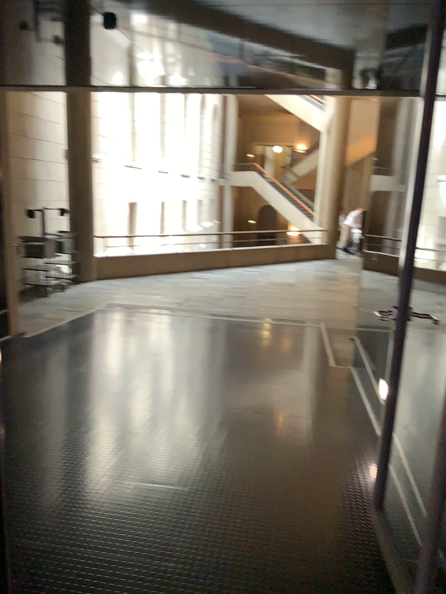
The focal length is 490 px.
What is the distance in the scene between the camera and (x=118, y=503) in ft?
8.46

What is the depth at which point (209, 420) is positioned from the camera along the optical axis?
12.0ft

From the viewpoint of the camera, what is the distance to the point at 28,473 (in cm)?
282

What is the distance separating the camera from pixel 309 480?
290 cm

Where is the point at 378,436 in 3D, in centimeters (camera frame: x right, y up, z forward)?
(74, -68, 237)

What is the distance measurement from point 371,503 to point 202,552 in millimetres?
914

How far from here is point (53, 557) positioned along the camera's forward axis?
7.06 feet

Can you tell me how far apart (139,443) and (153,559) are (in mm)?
1134

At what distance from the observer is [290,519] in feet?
8.23

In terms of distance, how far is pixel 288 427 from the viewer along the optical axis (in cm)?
360

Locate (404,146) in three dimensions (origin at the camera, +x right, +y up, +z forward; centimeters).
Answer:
(129, 107, 354)

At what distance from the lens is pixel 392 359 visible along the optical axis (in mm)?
2256

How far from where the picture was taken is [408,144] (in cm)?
344

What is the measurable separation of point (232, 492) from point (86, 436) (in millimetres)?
1164

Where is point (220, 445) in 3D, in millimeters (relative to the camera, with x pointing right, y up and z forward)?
(-22, -1000, 3289)

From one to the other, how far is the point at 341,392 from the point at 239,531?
6.95ft
